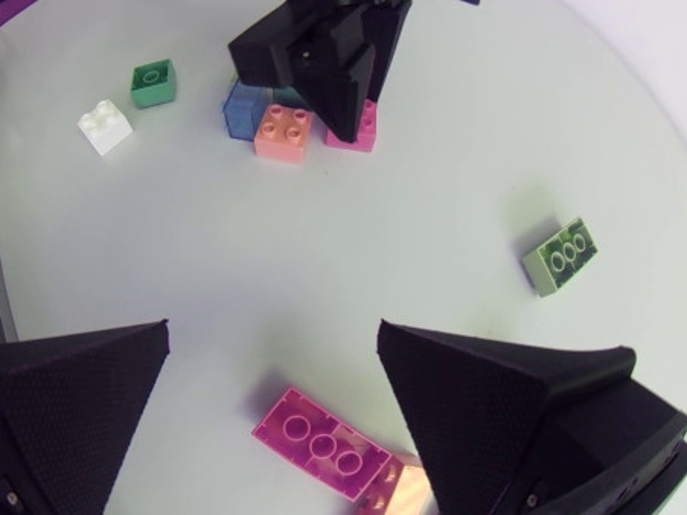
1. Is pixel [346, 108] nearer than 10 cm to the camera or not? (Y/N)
N
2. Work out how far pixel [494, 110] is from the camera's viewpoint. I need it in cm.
26.3 cm, roughly.
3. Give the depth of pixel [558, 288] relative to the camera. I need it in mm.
Roughly 193 mm from the viewpoint.
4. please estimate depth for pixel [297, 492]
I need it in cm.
The depth is 15.8 cm.
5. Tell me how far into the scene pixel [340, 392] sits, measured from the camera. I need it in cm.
Close to 17.9 cm.
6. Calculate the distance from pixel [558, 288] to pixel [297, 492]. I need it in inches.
Straight line: 7.7 in.
